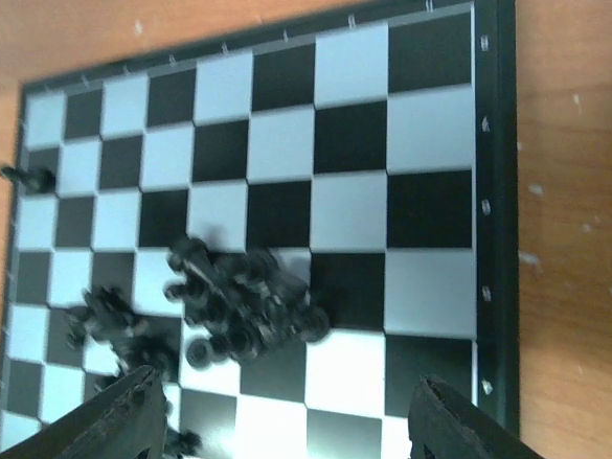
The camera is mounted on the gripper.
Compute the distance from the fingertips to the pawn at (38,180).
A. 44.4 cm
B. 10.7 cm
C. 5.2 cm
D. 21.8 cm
D
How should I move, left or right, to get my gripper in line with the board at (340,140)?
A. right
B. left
A
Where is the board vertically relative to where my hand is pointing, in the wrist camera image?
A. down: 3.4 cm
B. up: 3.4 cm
B
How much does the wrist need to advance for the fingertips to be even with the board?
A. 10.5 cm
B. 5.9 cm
A
